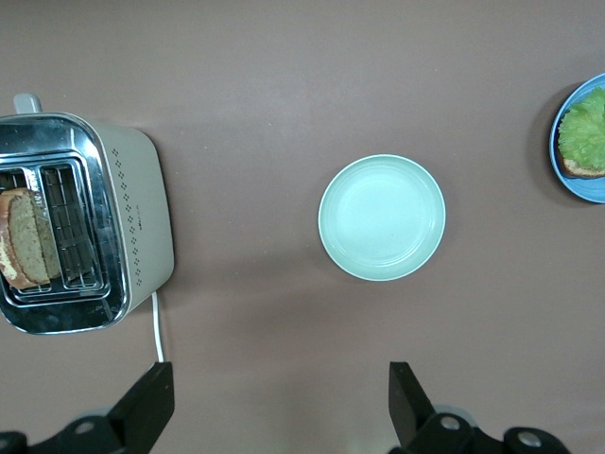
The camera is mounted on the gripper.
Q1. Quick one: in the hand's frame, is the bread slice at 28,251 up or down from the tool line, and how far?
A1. Up: 2.2 centimetres.

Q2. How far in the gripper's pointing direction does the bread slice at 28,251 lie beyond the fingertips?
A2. 22.0 centimetres.

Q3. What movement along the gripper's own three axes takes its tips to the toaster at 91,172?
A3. Left: 22.3 centimetres, then up: 10.5 centimetres, then forward: 24.0 centimetres.

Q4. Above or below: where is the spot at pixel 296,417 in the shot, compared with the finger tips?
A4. Below.

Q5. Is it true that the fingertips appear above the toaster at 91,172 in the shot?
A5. No.

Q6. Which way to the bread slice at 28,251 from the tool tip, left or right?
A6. Left.

